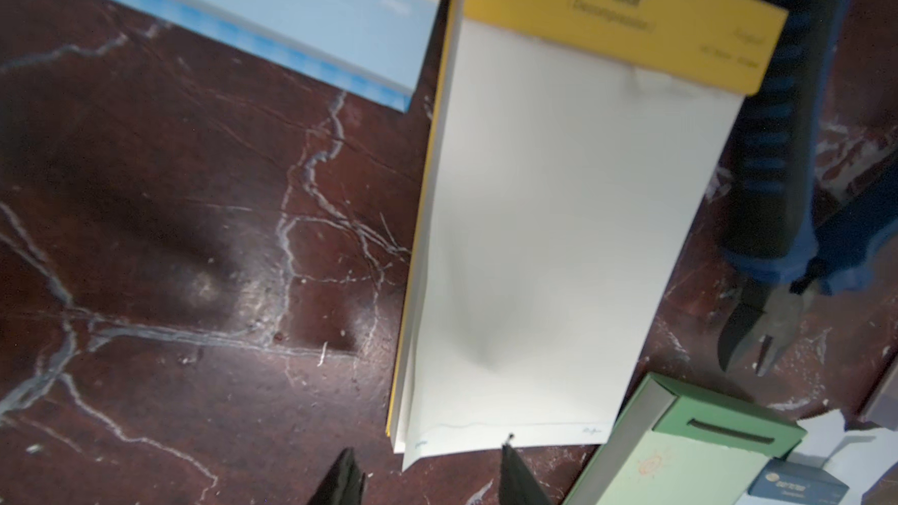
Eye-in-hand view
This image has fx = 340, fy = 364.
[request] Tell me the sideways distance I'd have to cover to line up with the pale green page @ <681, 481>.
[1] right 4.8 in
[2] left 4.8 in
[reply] 1
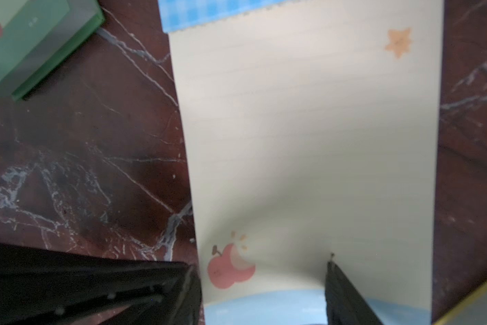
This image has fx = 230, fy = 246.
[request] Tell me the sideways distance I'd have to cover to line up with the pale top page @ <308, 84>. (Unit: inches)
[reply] Right 0.7 in
